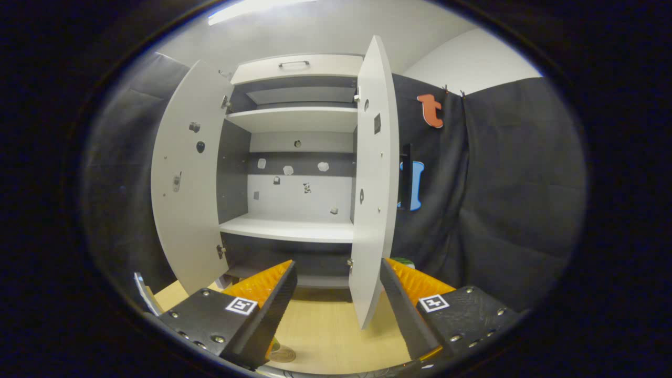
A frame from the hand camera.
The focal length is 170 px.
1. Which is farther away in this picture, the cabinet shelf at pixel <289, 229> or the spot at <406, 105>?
the spot at <406, 105>
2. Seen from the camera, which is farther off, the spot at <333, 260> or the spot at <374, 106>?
the spot at <333, 260>
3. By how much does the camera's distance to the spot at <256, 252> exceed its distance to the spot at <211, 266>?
306 mm
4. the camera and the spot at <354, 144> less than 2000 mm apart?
yep
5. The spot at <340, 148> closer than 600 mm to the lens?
nope
